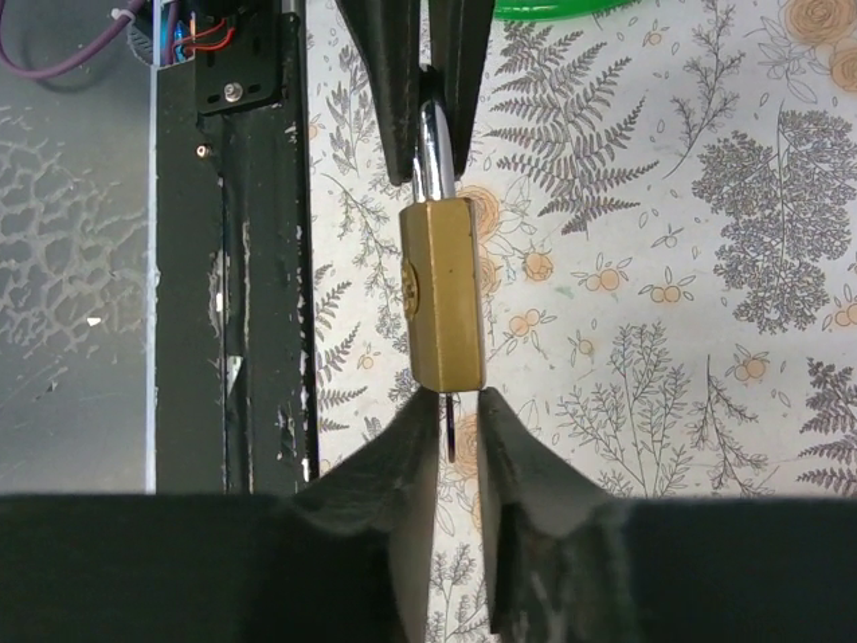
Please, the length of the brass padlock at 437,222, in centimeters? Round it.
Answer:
approximately 4 centimeters
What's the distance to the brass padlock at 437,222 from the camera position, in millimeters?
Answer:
approximately 117 millimeters
